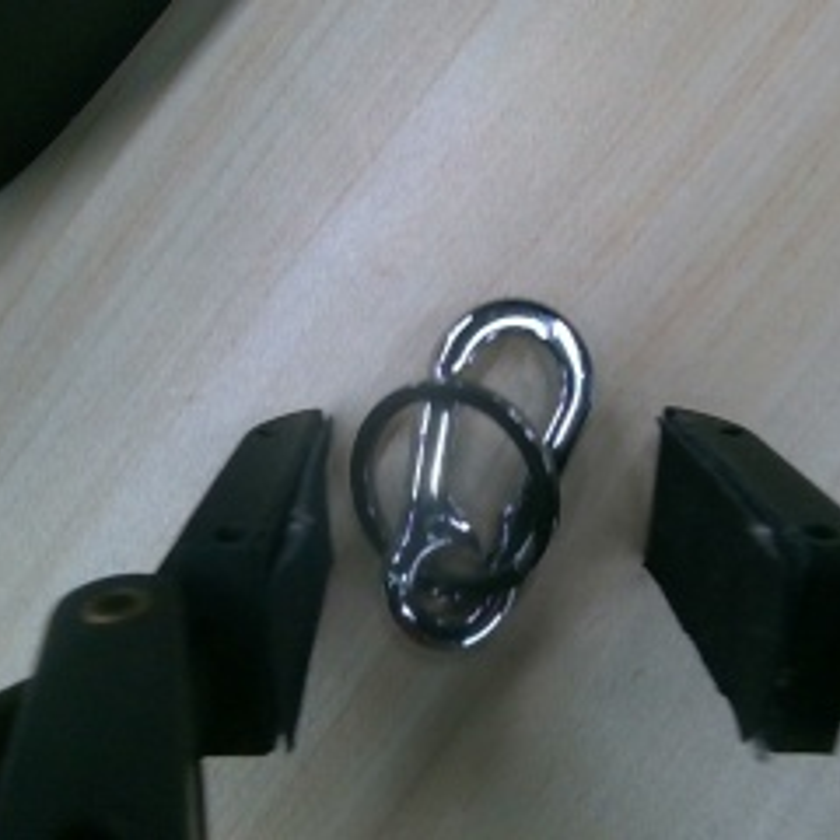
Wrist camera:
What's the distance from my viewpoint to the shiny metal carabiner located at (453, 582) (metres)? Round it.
~0.11 m.
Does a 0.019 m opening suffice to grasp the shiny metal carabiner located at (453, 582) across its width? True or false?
False.
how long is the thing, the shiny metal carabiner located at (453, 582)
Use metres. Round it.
~0.05 m.
